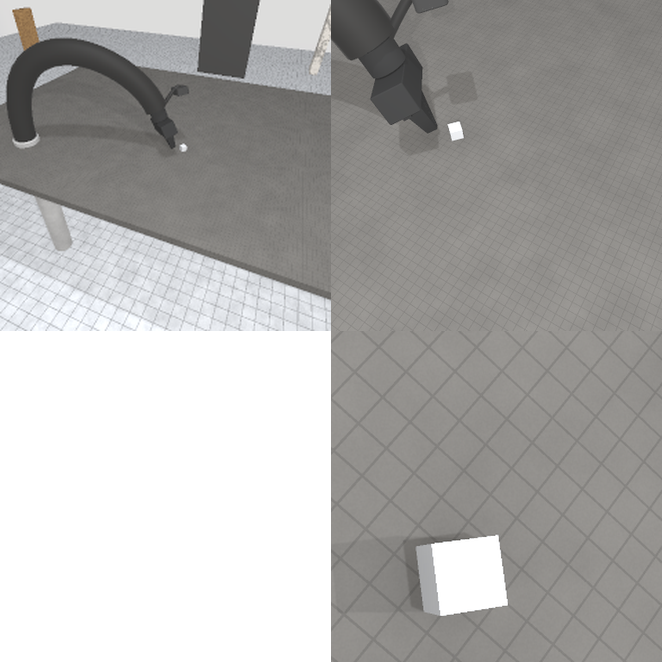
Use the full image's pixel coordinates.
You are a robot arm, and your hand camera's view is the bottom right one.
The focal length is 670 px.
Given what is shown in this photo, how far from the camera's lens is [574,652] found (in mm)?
209

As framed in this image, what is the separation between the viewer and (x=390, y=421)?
19.7cm

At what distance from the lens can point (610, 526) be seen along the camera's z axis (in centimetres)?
21.8

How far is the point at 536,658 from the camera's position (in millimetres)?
205

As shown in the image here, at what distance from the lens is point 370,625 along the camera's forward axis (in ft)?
0.620

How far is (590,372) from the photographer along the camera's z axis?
0.727 feet

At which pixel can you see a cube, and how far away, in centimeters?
(462,575), 18.0 centimeters

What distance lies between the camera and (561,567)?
211 mm

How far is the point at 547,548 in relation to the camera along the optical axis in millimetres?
210
